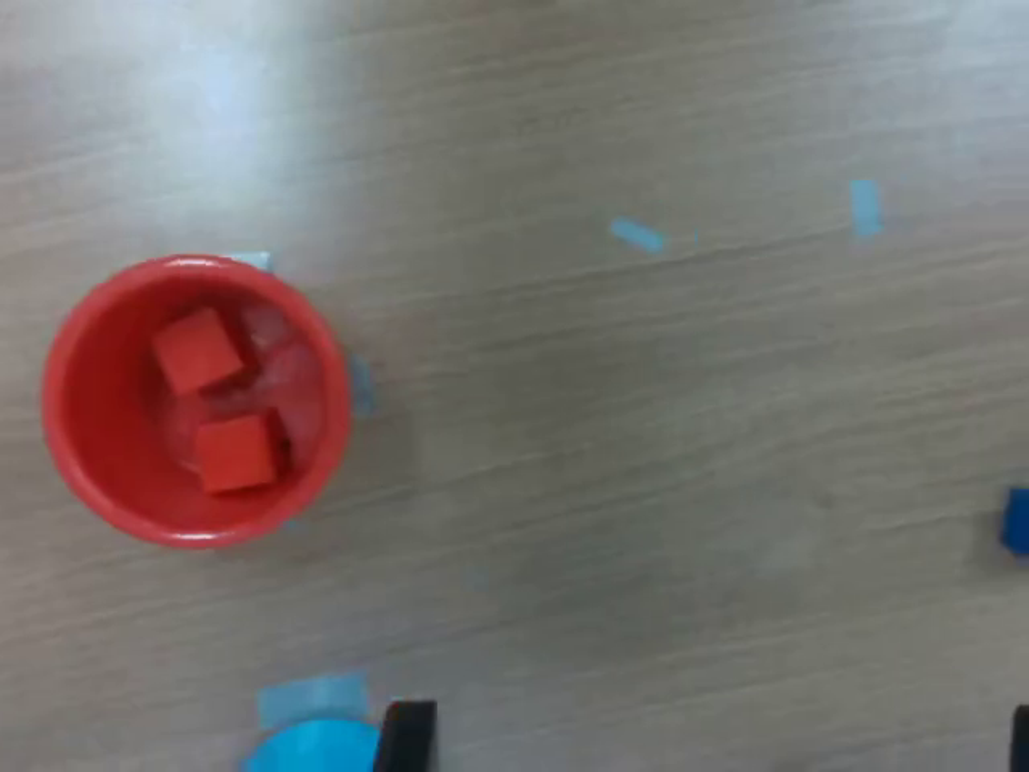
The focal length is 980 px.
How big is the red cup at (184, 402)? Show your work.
Physical size ≈ 9.4 cm
Edges: (44, 402), (349, 402)
Apparent size = 349 - 44 = 305 px
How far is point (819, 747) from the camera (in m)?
0.428
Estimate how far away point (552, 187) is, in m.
0.389
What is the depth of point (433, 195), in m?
0.386
